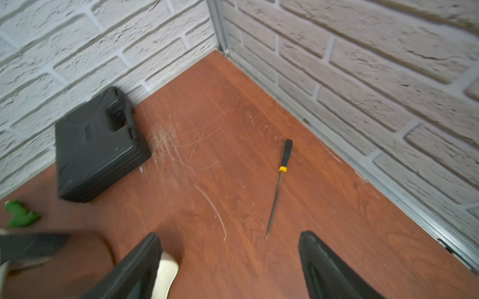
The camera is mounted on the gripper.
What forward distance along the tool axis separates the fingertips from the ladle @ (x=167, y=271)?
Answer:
9.3 cm
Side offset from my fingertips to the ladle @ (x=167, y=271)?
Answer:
10.3 cm to the left
